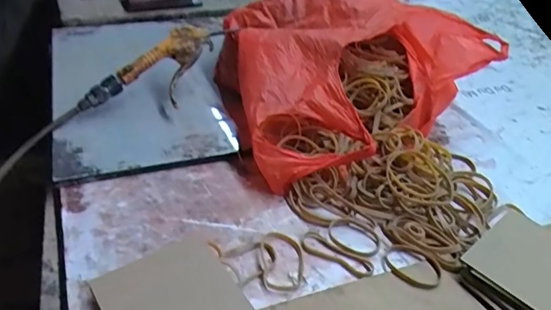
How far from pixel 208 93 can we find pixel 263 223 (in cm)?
29.2

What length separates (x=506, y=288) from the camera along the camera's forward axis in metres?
0.434

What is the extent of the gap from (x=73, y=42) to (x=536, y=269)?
72.7cm

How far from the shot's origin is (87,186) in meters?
0.511

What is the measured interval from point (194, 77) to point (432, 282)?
1.376 feet

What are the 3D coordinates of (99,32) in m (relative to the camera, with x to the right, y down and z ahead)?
(-0.299, -0.209, 0.792)

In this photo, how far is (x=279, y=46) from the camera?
0.606 m

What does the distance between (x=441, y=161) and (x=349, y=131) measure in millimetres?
125

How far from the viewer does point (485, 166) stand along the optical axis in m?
0.601

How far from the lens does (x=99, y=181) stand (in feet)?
1.701

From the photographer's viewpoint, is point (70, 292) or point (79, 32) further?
point (79, 32)

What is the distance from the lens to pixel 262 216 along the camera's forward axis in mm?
501

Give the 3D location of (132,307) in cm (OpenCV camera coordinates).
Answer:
(-11.7, 12.5, 39.0)

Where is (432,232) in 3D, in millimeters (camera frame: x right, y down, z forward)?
(158, 78, 490)

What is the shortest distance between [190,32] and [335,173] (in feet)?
0.936

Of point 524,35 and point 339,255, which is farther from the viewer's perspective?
point 524,35

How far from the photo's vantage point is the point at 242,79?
60.2 cm

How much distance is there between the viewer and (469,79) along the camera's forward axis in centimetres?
77.1

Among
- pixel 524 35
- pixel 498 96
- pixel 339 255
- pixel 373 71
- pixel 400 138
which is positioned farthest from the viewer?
pixel 524 35

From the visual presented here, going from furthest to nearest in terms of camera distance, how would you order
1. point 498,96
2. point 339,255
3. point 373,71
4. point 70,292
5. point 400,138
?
point 498,96 > point 373,71 > point 400,138 > point 339,255 > point 70,292

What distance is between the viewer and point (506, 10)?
1009mm

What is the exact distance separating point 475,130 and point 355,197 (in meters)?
0.246

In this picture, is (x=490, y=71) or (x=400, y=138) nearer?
(x=400, y=138)
